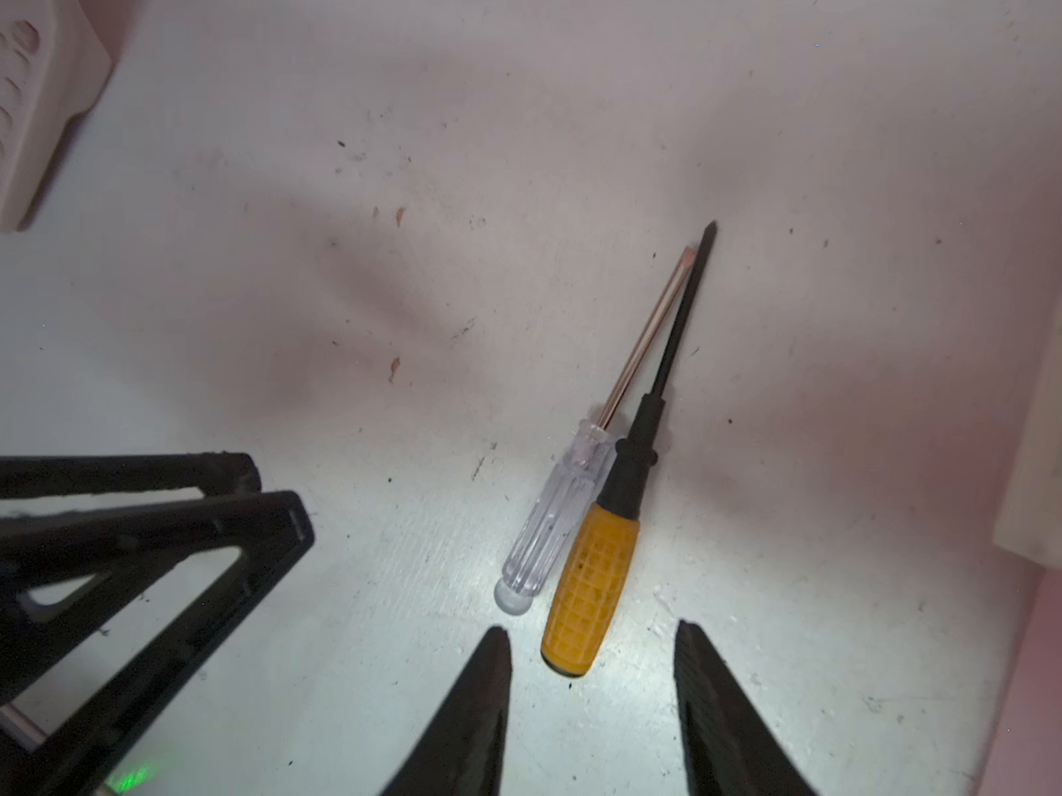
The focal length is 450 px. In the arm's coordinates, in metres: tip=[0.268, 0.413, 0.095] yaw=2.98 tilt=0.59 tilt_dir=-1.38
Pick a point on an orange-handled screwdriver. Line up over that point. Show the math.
Orange-handled screwdriver: at (586, 598)
Where the gripper would land: (620, 566)
Offset right in the image: about -0.012 m
Offset up in the image: about -0.010 m
Image right, in the arm's axes = (cos(yaw), sin(yaw)) = (cos(2.98), sin(2.98)) = (-0.987, 0.161)
Image up, in the arm's axes = (-sin(yaw), cos(yaw)) = (-0.161, -0.987)
Move = offset right * image right + offset up * image up = -0.012 * (-0.987, 0.161) + (-0.010) * (-0.161, -0.987) = (0.013, 0.008) m
Goal = tip + move = (0.268, 0.413) + (0.013, 0.008) = (0.281, 0.421) m
Distance to move = sqrt(0.013^2 + 0.008^2) = 0.015 m
Already lined up (within 0.02 m)? 0.015 < 0.02, so yes
